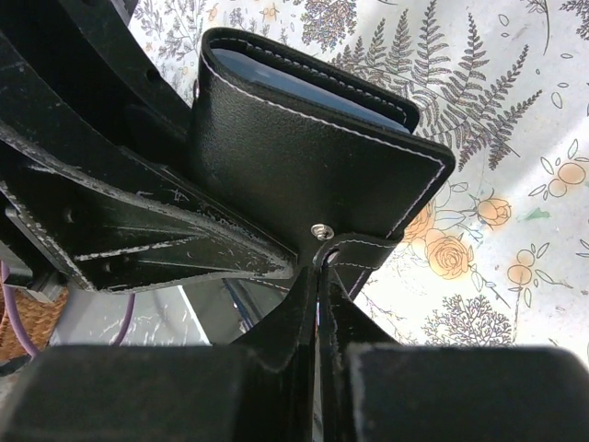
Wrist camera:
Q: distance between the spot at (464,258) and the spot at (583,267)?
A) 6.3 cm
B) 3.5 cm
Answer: A) 6.3 cm
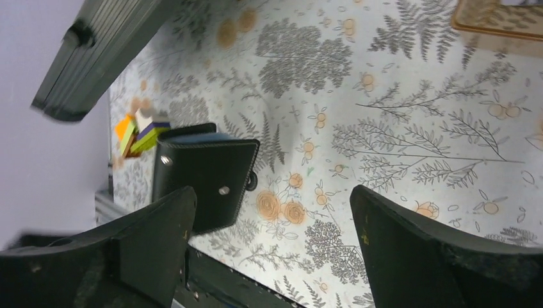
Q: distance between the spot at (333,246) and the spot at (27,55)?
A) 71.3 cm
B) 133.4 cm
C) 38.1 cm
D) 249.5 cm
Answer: A) 71.3 cm
